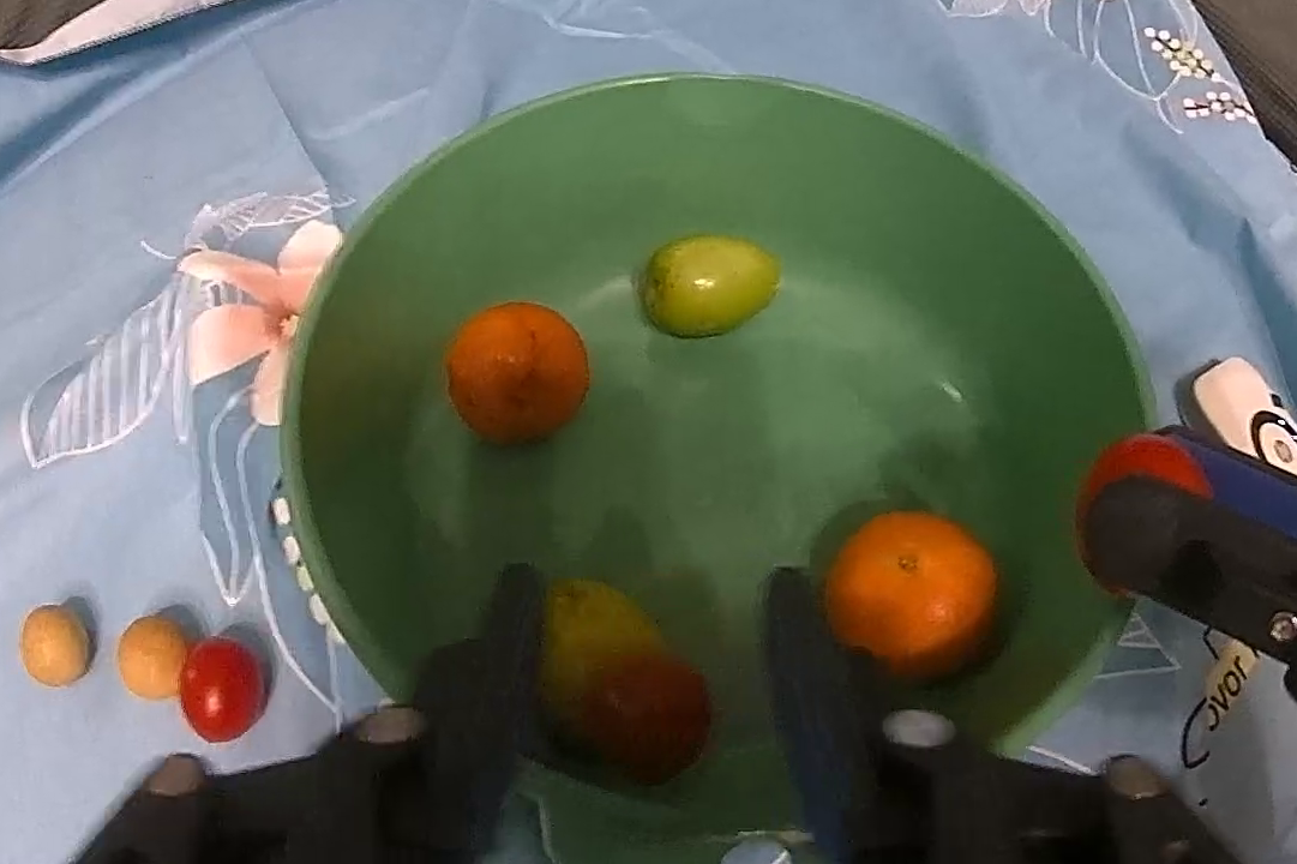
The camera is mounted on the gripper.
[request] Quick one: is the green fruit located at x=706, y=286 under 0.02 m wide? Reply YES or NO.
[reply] NO
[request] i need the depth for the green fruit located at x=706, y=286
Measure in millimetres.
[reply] 233 mm
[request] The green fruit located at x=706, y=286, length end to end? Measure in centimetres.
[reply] 4.6 cm
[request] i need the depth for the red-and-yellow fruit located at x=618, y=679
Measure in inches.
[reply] 5.9 in
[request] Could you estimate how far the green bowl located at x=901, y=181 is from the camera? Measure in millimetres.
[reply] 216 mm
